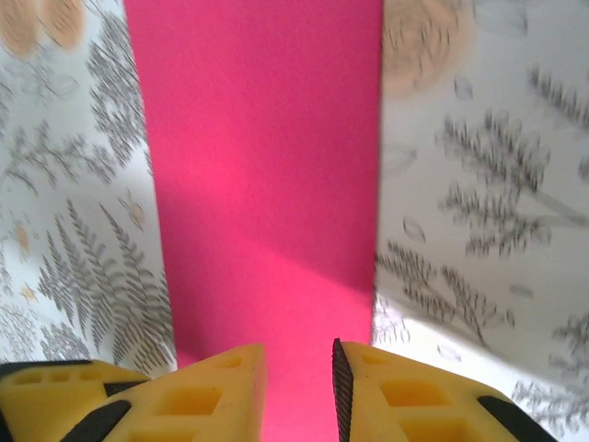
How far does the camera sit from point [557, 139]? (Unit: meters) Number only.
0.076
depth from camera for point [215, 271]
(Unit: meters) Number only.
0.142
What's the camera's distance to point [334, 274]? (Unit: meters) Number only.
0.114
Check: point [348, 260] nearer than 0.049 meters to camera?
No.
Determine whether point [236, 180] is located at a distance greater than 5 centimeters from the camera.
Yes.
